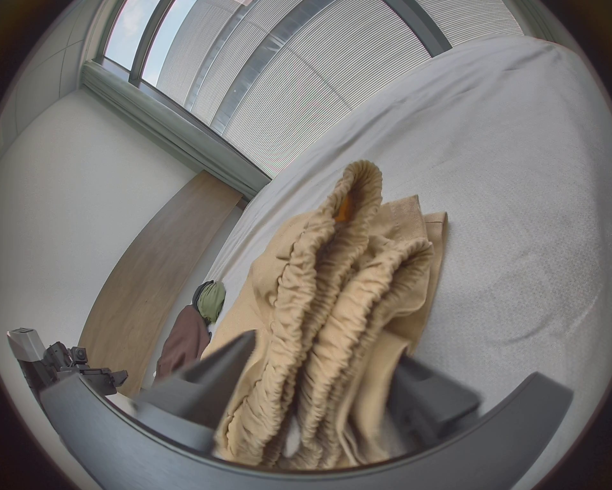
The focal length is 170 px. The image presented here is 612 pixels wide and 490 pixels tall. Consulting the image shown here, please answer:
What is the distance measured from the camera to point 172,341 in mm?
355

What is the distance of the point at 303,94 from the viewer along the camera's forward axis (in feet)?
2.44

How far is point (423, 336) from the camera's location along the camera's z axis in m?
0.07

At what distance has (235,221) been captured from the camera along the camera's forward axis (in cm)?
119.7

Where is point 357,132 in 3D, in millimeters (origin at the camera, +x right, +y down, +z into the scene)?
(128, -279, 356)

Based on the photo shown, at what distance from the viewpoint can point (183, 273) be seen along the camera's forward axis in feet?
2.66

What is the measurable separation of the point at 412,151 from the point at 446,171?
0.225 ft

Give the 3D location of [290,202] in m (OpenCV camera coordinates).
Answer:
(-0.039, -0.105, 0.403)

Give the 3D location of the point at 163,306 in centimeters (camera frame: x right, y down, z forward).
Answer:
(-74.3, 32.3, 67.0)

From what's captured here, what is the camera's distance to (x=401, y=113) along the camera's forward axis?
0.24 m

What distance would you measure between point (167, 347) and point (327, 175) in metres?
0.63

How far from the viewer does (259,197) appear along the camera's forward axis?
39.81 inches

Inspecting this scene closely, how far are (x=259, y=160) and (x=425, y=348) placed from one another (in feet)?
4.31

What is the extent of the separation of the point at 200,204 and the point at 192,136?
0.49 m

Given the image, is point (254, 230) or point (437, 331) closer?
point (437, 331)

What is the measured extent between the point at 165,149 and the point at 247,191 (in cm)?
80.1

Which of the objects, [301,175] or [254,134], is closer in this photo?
[301,175]

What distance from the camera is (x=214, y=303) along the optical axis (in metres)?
0.37

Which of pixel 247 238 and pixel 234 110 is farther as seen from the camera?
pixel 234 110

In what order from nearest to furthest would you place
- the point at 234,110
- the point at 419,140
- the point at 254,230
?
the point at 419,140
the point at 254,230
the point at 234,110

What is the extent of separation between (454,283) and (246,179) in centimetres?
129.5

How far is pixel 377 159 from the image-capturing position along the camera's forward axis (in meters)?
0.21

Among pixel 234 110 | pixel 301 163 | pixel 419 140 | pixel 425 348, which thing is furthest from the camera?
pixel 234 110
